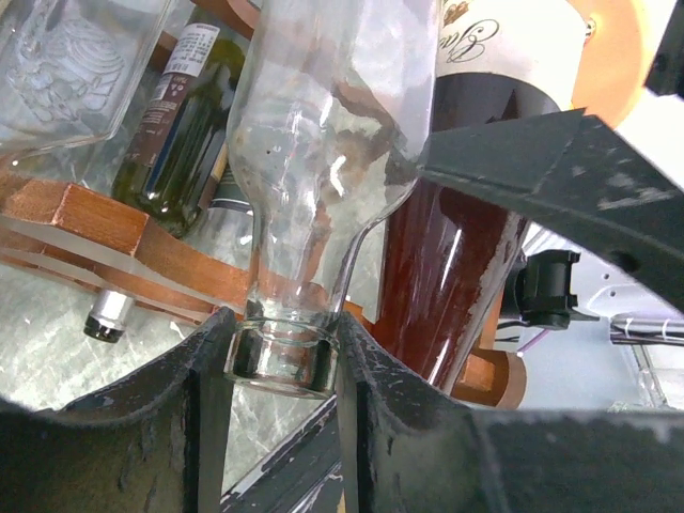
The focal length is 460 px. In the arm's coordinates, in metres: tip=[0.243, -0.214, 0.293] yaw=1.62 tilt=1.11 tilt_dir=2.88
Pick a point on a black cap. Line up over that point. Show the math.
Black cap: pixel (98, 331)
Where the gripper would land: (287, 313)
Error right in the image ≈ -0.022 m
Error up in the image ≈ -0.012 m
Image right, in the arm's axes = (cos(yaw), sin(yaw)) = (cos(1.62), sin(1.62)) = (-0.049, 0.999)
Image up, in the arm's axes = (-sin(yaw), cos(yaw)) = (-0.999, -0.049)
Move = error right × image right + error up × image up = -0.022 × (-0.049, 0.999) + (-0.012) × (-0.999, -0.049) = (0.013, -0.021) m
Goal = tip + move = (0.243, -0.214) + (0.013, -0.021) = (0.256, -0.235) m
Length of the move = √(0.013² + (-0.021)²) = 0.025 m
Already lined up (within 0.02 m)? 0.025 ≥ 0.02, so no
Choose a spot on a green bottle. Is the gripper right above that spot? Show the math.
Green bottle: pixel (165, 184)
Where the gripper would land: (287, 313)
Error right in the image ≈ 0.014 m (as if seen from straight overhead; perspective puts the point's pixel left of the landing spot)
Error up in the image ≈ 0.100 m
Image right, in the arm's axes = (cos(yaw), sin(yaw)) = (cos(1.62), sin(1.62)) = (-0.049, 0.999)
Image up, in the arm's axes = (-sin(yaw), cos(yaw)) = (-0.999, -0.049)
Move = error right × image right + error up × image up = 0.014 × (-0.049, 0.999) + 0.100 × (-0.999, -0.049) = (-0.101, 0.009) m
Goal = tip + move = (0.243, -0.214) + (-0.101, 0.009) = (0.142, -0.205) m
Length of the move = √((-0.101)² + 0.009²) = 0.101 m
Lined up (within 0.02 m)? 0.101 ≥ 0.02, so no
